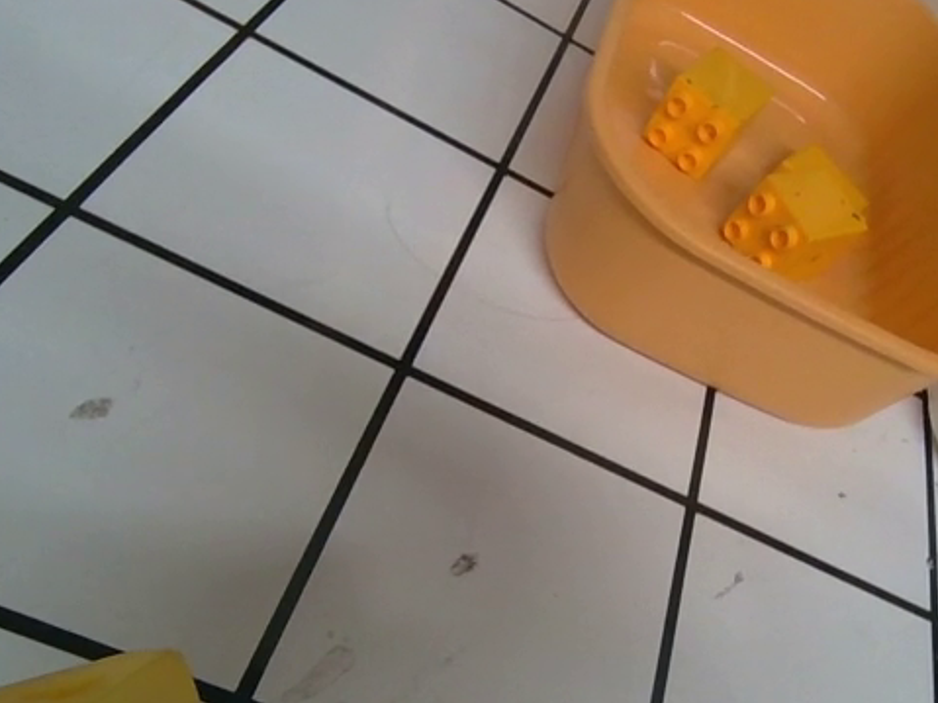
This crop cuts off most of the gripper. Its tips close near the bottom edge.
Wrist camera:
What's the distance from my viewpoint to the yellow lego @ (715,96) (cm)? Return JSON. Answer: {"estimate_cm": 30.5}
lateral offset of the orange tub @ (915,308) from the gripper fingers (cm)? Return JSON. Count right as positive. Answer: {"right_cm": 13.3}
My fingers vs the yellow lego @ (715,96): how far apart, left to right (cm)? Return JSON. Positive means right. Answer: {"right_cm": 5.6}
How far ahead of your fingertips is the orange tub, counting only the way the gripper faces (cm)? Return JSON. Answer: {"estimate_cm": 21.9}
